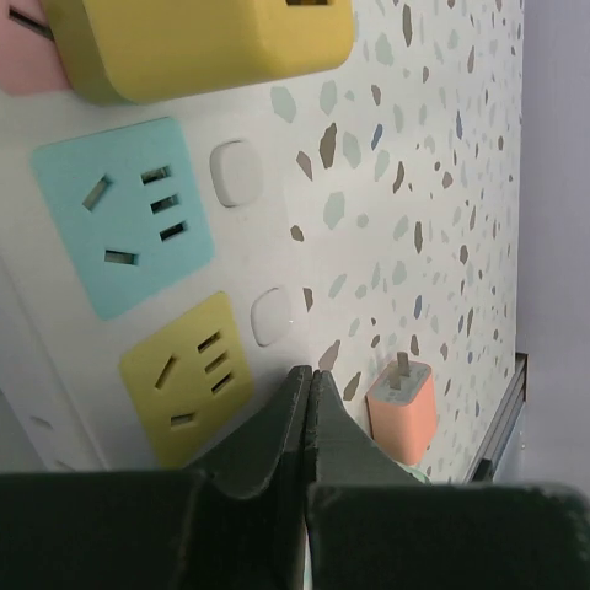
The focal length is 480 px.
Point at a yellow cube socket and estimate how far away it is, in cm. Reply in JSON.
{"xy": [140, 52], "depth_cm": 6.9}
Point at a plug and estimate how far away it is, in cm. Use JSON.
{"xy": [400, 400], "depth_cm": 25.5}
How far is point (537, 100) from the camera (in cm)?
52.2
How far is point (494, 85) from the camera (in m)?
0.415
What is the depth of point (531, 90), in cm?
52.0
